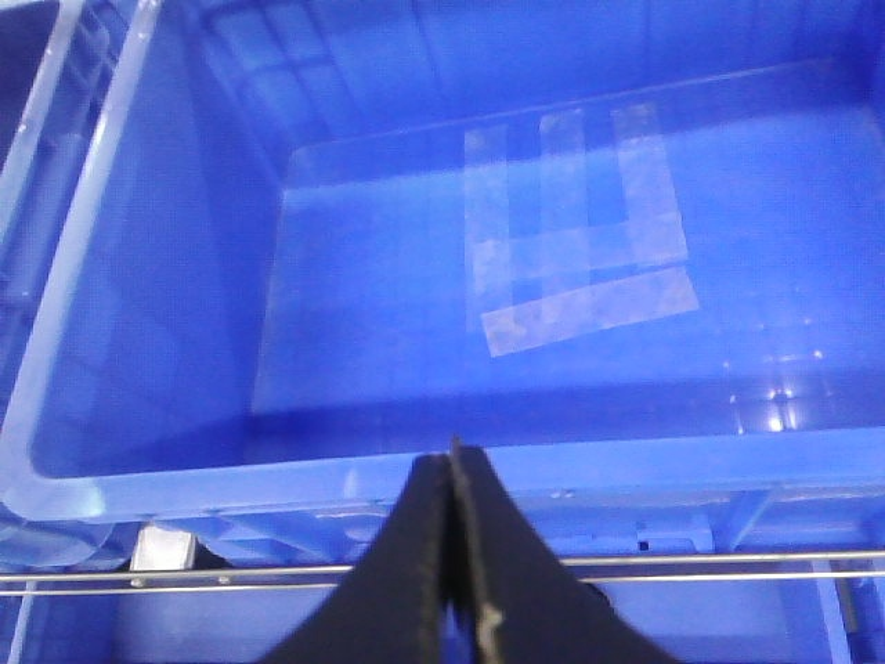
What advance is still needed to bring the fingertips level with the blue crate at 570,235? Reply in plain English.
In the pointing direction, the distance still to close between the jaws and the blue crate at 570,235 is 33.4 cm.
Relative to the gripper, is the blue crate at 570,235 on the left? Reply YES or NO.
NO
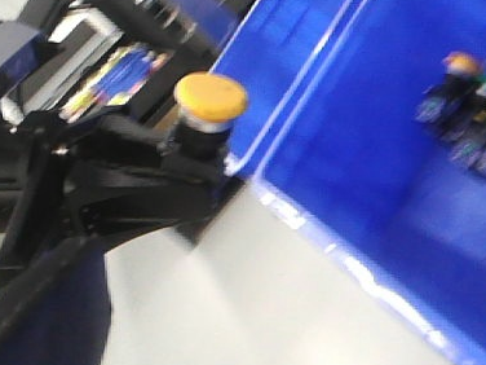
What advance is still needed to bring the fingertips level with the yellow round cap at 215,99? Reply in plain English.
In the pointing direction, the distance still to close between the jaws and the yellow round cap at 215,99 is 20.6 cm.
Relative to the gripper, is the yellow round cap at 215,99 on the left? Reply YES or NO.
YES
